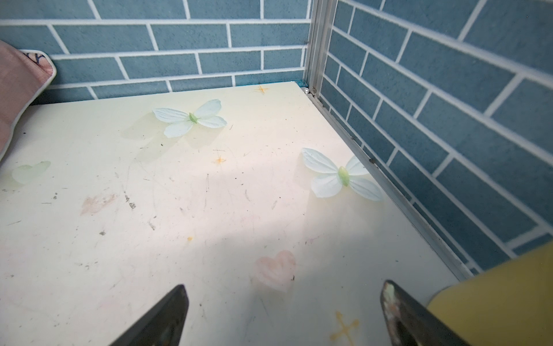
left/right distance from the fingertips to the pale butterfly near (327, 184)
6.2 centimetres right

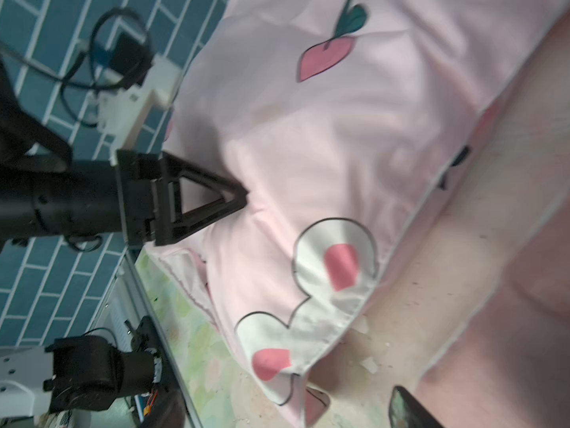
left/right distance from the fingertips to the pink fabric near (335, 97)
3.9 centimetres right

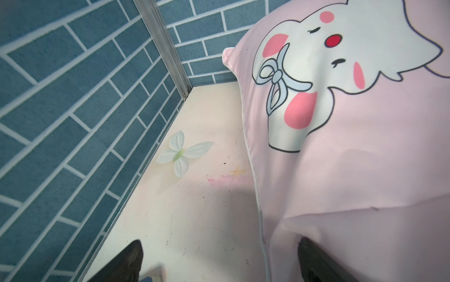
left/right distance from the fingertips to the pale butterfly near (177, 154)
9.1 centimetres left

